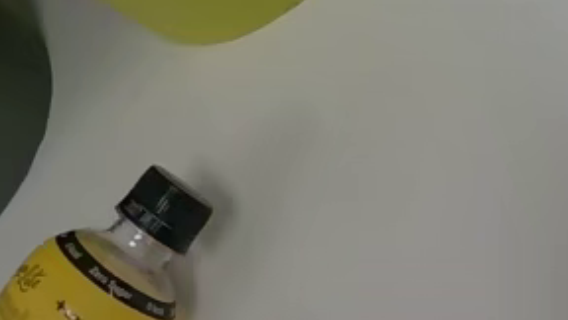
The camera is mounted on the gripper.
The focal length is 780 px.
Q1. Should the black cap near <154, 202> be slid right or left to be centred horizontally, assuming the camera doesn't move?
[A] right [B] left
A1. [A]

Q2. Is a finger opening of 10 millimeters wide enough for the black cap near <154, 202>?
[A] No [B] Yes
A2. [A]

